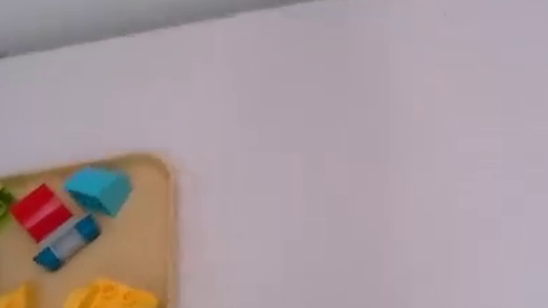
With the gripper fingers opening to 0.02 m, is the teal block @ (102,190) too wide to fit between them?
[a] No
[b] Yes
Answer: b
Would a finger opening of 0.01 m be too small for the red block @ (40,211)?
[a] Yes
[b] No
Answer: a
Holding the camera still, in which sideways direction must the teal block @ (102,190) be moved to be centred in the image?
[a] right
[b] left
Answer: a
Hey, how would you shift the teal block @ (102,190) so it ends up where the red block @ (40,211) is? Use the camera's left/right, up/down and forward/back.
[a] 0.045 m to the left, 0.015 m down, 0.001 m back
[b] 0.045 m to the right, 0.015 m down, 0.001 m back
Answer: a
